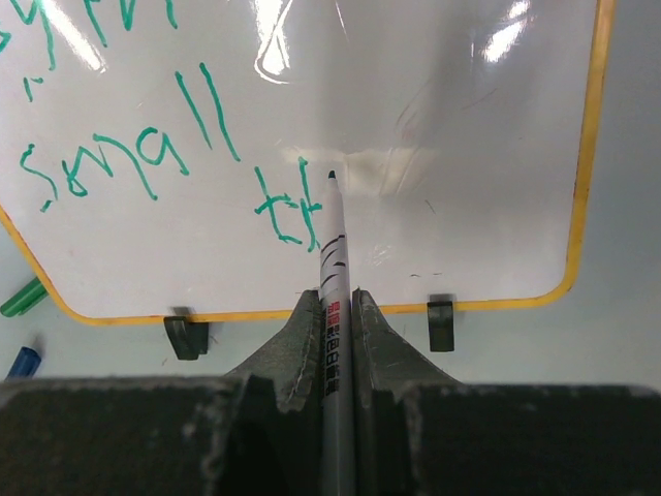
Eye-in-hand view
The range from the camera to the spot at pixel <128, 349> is 303 mm.
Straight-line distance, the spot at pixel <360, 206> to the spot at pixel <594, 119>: 106 mm.
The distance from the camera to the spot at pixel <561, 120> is 180 mm.
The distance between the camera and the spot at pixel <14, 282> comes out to 337 mm.
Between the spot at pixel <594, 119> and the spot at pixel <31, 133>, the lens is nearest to the spot at pixel <594, 119>.
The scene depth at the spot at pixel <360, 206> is 219 mm.
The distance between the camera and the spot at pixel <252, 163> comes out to 214 mm.
